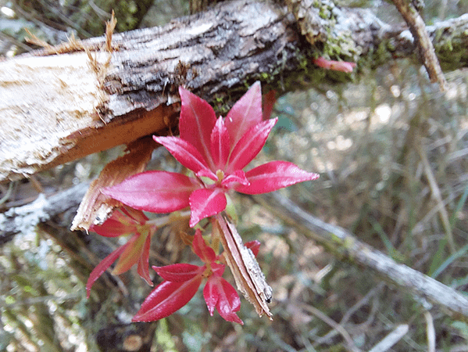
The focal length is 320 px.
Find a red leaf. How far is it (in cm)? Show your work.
Position in the image: (154, 191)
Edge pixels: (101, 191), (198, 186)
Apparent span = √((198 - 101)² + (191 - 186)²) = 97 px
Physical span ≈ 3.2 cm
Distance = focal length × physical span / apparent span = 320 × 3.2 / 97 = 10.6 cm
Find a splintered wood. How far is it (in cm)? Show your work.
Position in the image: (244, 267)
Edge pixels: (216, 215), (271, 319)
Apparent span = √((271 - 216)² + (319 - 215)²) = 118 px
Physical span ≈ 4.0 cm
Distance = focal length × physical span / apparent span = 320 × 4.0 / 118 = 10.8 cm
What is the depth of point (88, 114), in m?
0.10
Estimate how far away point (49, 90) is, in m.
0.10
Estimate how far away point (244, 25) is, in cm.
13.2
